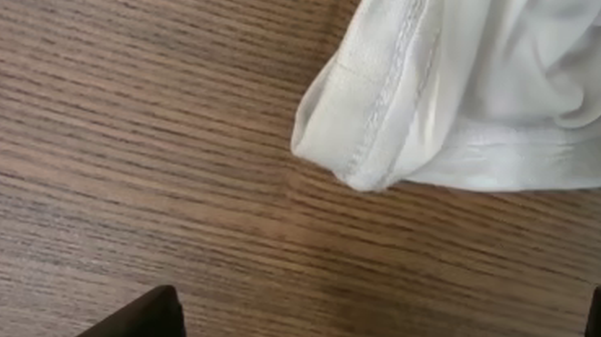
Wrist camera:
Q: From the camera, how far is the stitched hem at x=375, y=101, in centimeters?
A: Estimated at 13.8 cm.
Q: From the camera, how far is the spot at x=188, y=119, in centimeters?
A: Estimated at 14.7 cm.
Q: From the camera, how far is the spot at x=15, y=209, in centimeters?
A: Estimated at 15.9 cm.
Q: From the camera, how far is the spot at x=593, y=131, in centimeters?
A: Estimated at 13.7 cm.
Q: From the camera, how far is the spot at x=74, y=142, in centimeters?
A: Estimated at 15.2 cm.
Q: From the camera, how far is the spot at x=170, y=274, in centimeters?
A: Estimated at 16.2 cm.
